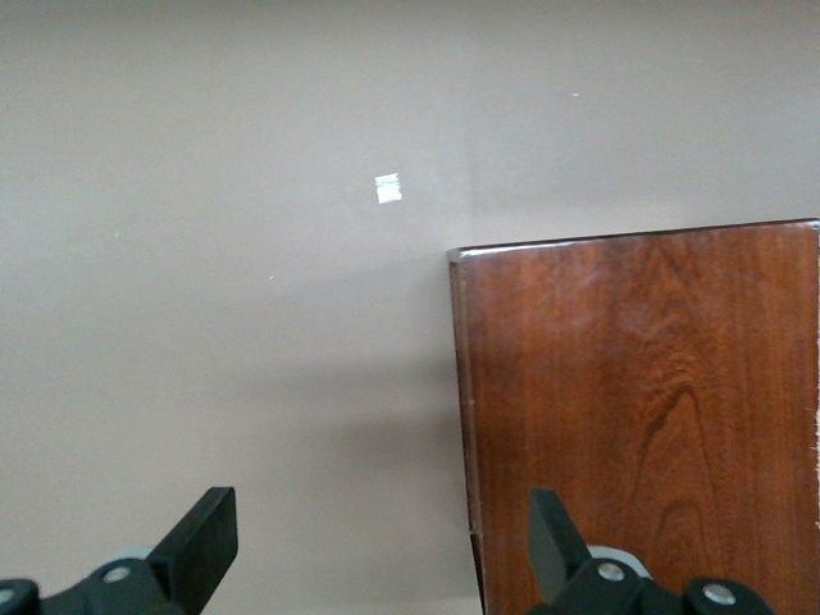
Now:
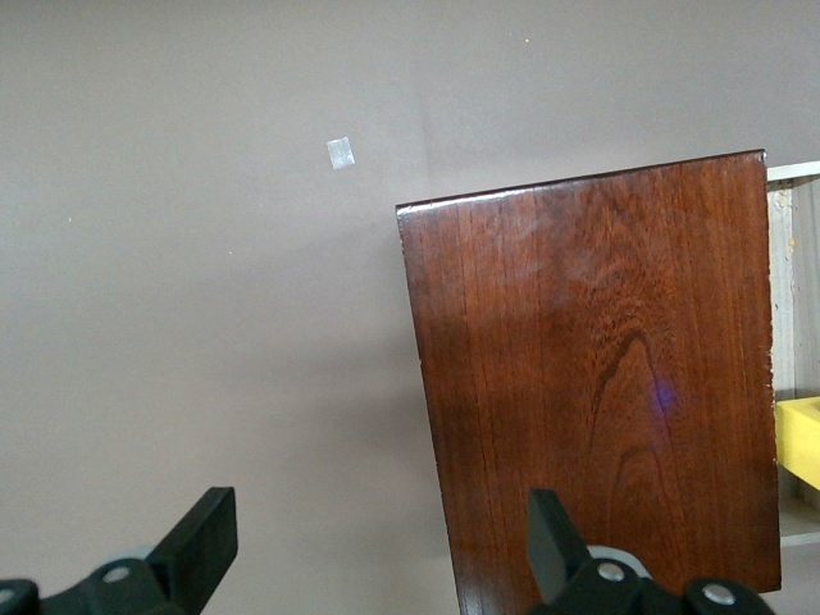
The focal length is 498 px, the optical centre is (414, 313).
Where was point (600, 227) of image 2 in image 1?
[656, 282]
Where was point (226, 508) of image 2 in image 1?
on the gripper
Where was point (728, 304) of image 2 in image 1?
[777, 365]
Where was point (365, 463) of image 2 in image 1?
[388, 496]
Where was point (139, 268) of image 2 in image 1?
[179, 286]
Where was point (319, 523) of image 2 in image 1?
[336, 554]
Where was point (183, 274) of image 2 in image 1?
[223, 295]
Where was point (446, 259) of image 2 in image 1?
[505, 303]
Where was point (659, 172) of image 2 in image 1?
[716, 233]
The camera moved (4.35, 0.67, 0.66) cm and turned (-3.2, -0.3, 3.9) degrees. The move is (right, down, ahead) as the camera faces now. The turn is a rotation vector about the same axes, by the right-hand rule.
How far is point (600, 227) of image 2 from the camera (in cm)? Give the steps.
Same point in image 1: (656, 282)
Lens distortion: small
With the camera's turn undone = (656, 282) rotated by (3.2, 0.3, -3.9) degrees = (657, 237)
Disparity in x = 657 - 600 = 57 px
Pixels from centre = 657 - 414 = 243 px
Depth = (focal length × move right - pixels from centre × move ahead) / disparity = (498 × 4.35 - 243 × 0.66) / 57 = (2166.3 - 160.38) / 57 = 2005.92 / 57 = 35.2 cm
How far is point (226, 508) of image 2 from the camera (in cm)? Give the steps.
Same point in image 1: it moves with the camera, so can't triangulate
Depth by eye ≈ 14.6 cm
